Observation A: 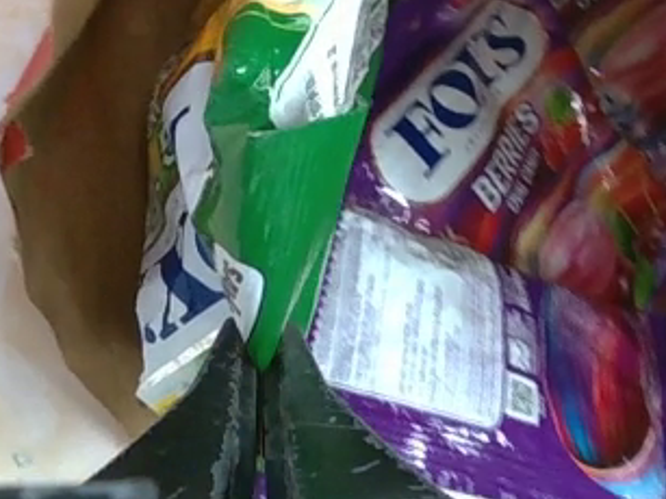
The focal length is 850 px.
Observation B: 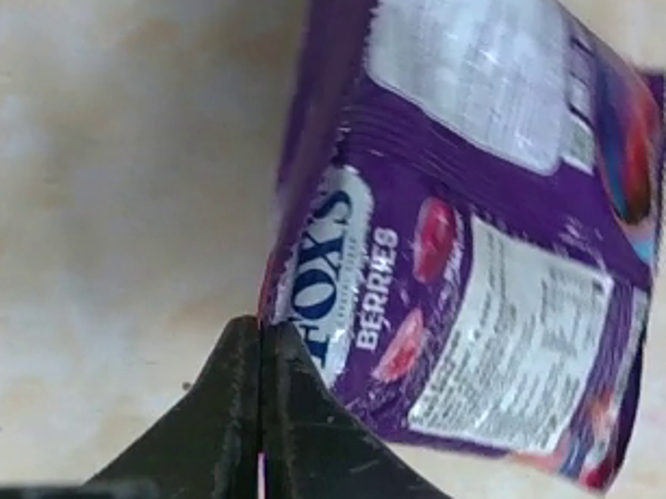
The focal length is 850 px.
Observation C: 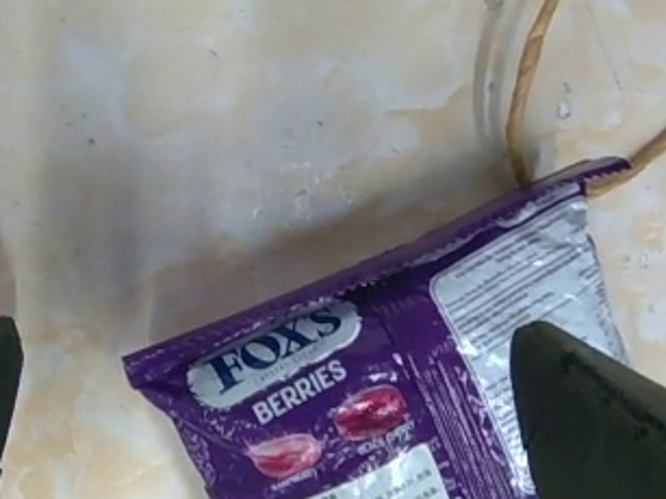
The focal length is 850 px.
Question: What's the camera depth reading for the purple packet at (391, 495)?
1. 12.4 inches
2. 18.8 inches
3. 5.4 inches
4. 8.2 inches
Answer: 4

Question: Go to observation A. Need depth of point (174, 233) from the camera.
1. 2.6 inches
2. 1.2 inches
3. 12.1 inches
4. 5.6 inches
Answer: 4

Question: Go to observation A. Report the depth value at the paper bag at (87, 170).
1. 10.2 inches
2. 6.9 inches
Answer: 2

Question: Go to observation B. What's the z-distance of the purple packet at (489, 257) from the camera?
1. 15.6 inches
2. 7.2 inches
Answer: 2

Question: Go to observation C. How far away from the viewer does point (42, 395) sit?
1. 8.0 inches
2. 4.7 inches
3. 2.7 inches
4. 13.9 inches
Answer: 1

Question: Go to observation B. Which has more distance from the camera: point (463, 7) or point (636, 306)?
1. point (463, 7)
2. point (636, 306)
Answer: 2

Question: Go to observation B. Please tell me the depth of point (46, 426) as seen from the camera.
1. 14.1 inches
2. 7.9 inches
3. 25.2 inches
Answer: 2

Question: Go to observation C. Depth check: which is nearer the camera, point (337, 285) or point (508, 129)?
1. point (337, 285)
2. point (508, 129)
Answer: 1

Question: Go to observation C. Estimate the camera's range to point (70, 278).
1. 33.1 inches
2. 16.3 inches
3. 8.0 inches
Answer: 3

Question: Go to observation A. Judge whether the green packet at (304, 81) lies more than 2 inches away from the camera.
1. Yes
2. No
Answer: 1

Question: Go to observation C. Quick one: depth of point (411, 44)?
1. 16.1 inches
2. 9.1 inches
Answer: 2

